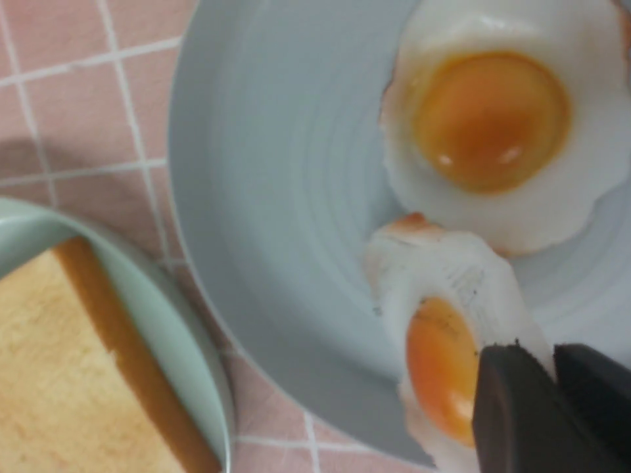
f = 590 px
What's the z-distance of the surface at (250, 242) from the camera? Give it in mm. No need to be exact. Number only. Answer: 216
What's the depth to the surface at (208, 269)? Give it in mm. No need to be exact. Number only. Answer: 211
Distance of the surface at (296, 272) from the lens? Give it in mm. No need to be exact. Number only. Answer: 215
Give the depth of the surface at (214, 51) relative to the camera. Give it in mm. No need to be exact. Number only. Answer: 194
